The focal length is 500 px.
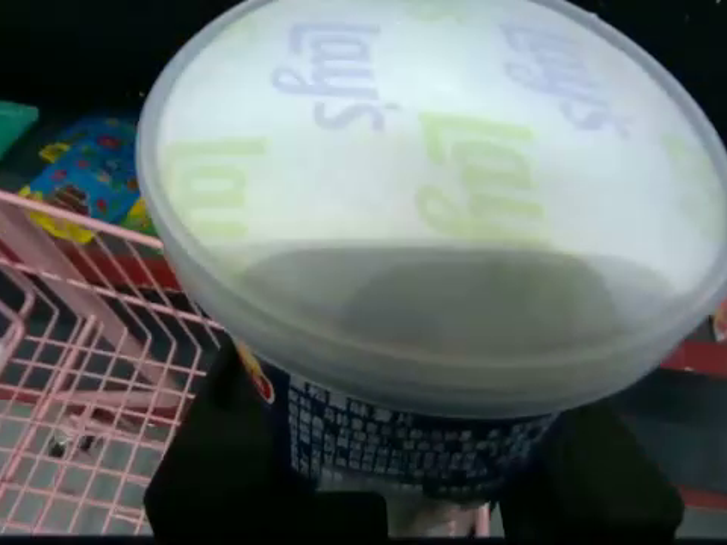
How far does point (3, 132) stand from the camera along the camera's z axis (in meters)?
0.64

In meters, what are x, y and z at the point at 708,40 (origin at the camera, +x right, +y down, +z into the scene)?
(0.408, -0.276, 0.594)

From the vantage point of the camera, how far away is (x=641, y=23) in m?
0.57

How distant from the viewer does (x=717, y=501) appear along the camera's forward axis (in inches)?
37.15

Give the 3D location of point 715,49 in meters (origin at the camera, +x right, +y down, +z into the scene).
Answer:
(0.425, -0.270, 0.607)

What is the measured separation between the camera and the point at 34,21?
0.61 metres

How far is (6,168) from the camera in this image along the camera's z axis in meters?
0.63

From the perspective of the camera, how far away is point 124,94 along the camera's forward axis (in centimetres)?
68.3

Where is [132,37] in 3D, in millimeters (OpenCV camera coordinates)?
(-299, -304, 621)

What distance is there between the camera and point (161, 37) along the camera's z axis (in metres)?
0.62

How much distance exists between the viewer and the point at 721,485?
0.93 metres

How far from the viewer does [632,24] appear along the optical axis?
1.883 feet

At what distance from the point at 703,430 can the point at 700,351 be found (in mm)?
518
